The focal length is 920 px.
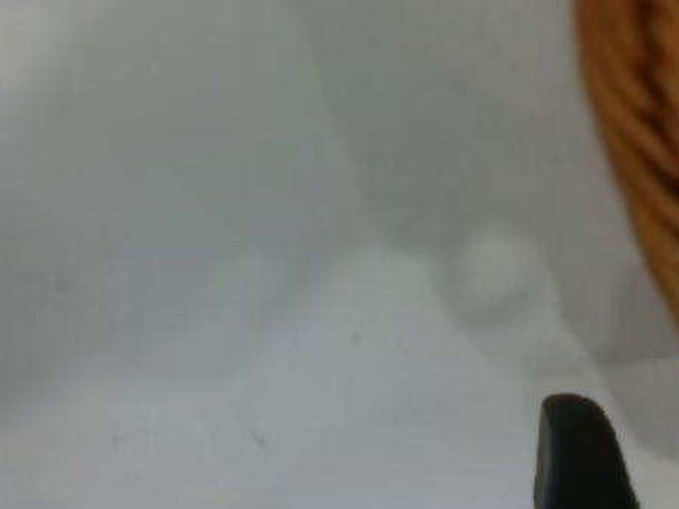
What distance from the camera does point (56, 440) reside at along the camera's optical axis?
9.96 inches

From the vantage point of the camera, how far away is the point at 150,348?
0.803 feet

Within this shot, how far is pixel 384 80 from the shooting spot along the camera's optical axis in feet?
0.732

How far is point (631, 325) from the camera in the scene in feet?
0.827

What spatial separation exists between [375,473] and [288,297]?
6.1cm

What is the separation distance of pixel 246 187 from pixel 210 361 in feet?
0.162

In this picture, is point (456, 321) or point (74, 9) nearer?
point (74, 9)

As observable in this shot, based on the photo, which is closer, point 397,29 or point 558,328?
point 397,29

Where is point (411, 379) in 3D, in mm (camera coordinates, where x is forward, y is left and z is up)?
(254, -20, -35)

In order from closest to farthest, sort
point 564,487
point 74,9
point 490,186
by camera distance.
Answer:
1. point 564,487
2. point 74,9
3. point 490,186

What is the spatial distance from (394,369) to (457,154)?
0.063 metres

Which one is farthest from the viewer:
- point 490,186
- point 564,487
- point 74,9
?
point 490,186

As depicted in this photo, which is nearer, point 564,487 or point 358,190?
point 564,487

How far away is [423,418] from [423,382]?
0.012m

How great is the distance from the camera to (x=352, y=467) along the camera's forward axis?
0.263 metres

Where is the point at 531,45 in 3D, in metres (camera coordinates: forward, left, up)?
(0.222, -0.047, 0.051)

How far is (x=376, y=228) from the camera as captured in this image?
0.237m

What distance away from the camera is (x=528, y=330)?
9.86 inches

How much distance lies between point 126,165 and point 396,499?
12.2cm

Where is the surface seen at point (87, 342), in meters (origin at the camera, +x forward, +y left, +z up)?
(0.243, 0.065, -0.023)

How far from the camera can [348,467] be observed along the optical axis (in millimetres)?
263

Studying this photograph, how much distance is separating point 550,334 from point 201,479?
10.5 centimetres

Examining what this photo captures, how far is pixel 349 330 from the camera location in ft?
0.810
